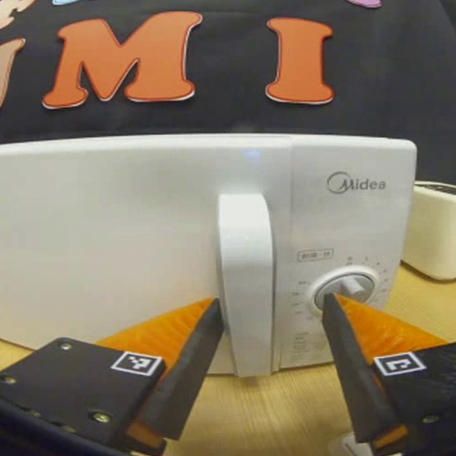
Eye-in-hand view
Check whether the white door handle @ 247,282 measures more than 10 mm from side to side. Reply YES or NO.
YES.
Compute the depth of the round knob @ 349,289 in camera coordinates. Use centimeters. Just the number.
14.4
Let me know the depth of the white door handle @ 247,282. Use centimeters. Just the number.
11.7
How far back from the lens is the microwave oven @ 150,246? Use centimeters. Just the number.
13.0
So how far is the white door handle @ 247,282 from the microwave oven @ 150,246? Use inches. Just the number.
2.0
